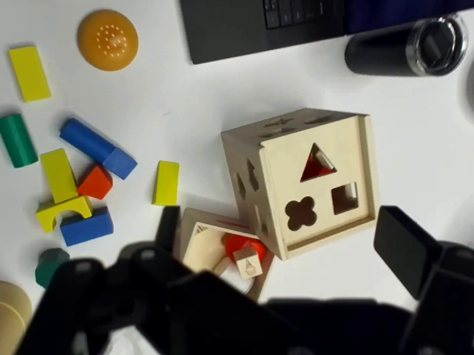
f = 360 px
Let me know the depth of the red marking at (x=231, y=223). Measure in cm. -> Roughly 52.2 centimetres.
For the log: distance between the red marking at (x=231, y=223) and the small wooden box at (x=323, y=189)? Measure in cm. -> Roughly 14.2 centimetres.
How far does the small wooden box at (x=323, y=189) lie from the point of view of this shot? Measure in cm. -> Roughly 44.4 centimetres.
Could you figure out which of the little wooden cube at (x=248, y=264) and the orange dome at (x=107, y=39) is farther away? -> The little wooden cube.
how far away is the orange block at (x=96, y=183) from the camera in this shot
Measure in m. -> Roughly 0.455 metres.
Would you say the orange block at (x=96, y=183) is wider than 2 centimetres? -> Yep.
